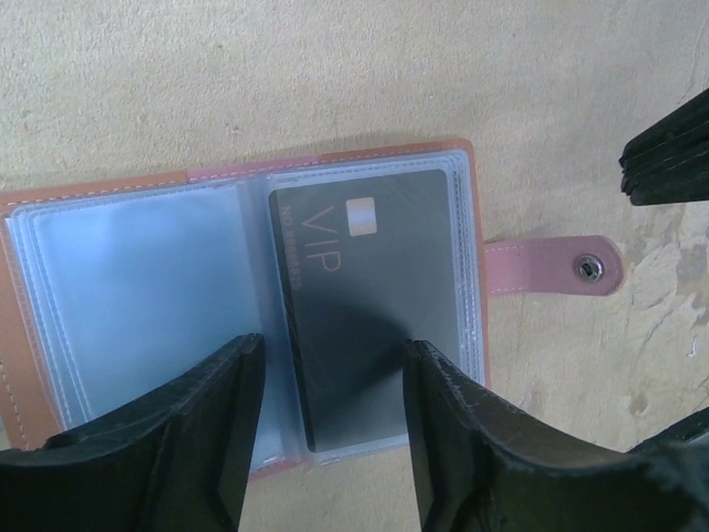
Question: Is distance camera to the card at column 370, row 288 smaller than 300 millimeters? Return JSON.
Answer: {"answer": true}

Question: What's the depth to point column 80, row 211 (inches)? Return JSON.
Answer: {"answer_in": 5}

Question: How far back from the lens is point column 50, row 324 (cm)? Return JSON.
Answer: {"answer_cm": 12}

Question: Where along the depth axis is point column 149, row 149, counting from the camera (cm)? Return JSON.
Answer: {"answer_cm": 14}

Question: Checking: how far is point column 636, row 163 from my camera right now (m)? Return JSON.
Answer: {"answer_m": 0.12}

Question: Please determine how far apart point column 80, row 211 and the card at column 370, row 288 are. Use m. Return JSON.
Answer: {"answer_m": 0.08}

